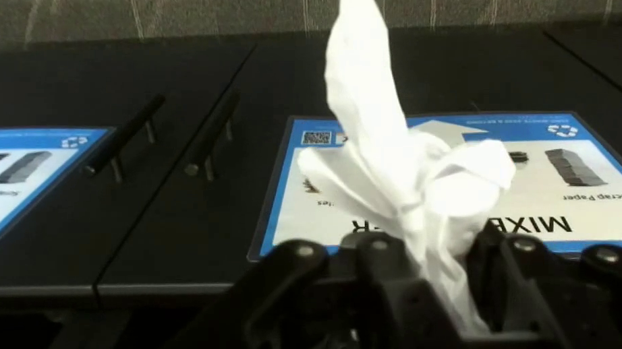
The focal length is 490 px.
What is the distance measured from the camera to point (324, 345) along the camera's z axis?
122mm

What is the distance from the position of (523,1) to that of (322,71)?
435mm

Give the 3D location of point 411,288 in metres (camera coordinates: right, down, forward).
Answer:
(0.020, 0.023, 0.100)

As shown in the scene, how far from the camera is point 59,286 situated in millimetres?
319

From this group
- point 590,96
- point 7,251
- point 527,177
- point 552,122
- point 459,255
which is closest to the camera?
point 459,255

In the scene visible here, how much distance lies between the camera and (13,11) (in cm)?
91.8

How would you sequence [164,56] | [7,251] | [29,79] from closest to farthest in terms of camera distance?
[7,251], [29,79], [164,56]

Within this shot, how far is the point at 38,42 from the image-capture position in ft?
3.09

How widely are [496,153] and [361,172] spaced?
4.3 cm

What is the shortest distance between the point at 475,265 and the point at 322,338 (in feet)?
0.18

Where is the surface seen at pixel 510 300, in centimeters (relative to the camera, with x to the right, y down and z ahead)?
(5.0, 3.2, 12.3)

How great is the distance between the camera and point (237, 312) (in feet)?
0.33

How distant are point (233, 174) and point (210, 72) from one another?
0.980 ft

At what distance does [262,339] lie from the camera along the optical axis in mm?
96

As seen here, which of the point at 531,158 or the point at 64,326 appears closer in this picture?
the point at 64,326

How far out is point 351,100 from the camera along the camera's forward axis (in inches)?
6.11

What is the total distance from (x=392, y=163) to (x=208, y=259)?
0.21 meters

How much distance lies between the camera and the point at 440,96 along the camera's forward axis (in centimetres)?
55.0

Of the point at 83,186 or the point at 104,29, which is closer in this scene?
the point at 83,186

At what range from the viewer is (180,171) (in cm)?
43.3

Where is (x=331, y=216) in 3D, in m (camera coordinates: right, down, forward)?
(0.015, 0.030, 0.359)

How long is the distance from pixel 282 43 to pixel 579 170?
1.713ft
